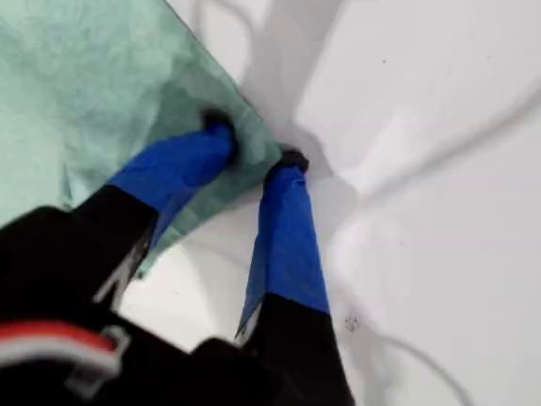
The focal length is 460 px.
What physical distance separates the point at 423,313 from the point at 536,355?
0.047 metres

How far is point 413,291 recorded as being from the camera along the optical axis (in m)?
0.206

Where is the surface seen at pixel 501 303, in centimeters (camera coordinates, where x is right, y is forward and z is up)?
(9.6, 19.3, -4.2)

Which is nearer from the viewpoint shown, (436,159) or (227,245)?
(436,159)

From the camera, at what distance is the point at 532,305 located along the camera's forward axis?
0.189 m

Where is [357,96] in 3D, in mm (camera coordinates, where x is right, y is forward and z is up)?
(34, 181, 42)

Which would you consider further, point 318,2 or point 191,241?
point 191,241

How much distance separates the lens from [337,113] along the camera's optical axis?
18.6 cm

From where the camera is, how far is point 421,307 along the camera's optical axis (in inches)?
8.19

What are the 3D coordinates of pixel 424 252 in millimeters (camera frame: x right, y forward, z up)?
(66, 198, -21)

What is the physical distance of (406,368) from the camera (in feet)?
0.730

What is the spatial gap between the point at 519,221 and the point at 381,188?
0.053 meters

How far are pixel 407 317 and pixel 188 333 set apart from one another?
0.433ft

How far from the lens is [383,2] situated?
6.49 inches

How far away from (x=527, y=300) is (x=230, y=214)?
0.137m

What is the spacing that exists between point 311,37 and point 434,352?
0.493 feet

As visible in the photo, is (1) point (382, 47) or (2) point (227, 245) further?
(2) point (227, 245)

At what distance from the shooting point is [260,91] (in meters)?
0.193

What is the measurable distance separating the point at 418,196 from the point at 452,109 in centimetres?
3.7

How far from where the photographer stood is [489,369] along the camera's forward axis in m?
0.206

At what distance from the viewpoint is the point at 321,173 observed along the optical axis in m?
0.200
